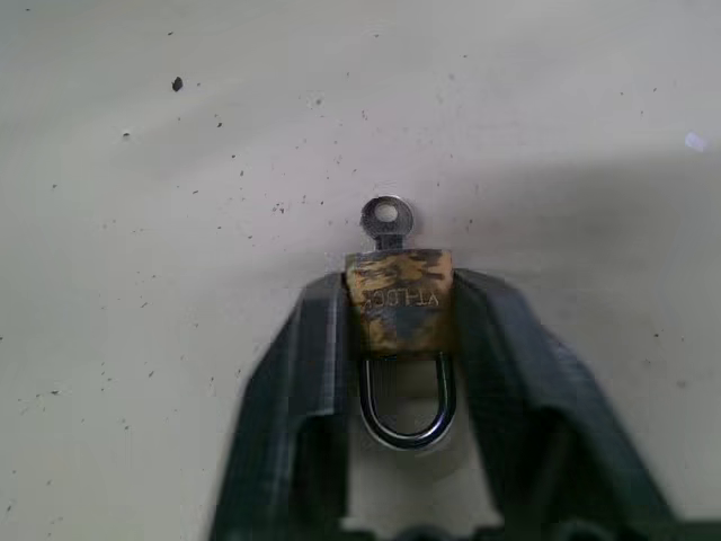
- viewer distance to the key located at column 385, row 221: 11.0cm
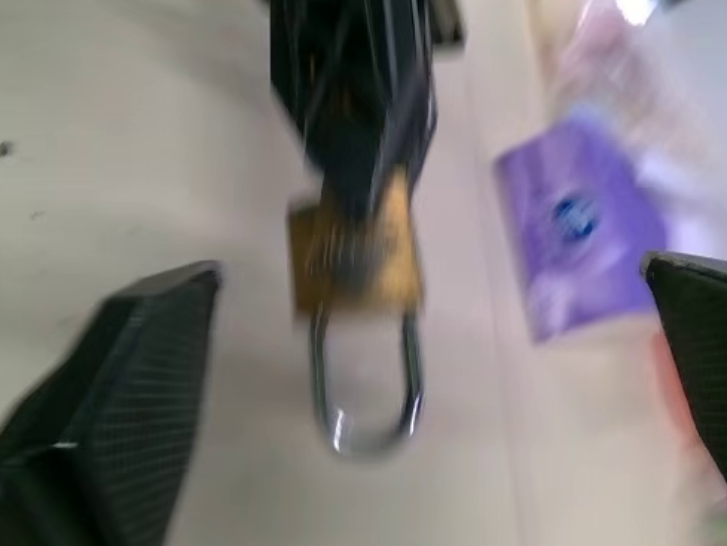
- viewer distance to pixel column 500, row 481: 27.9cm
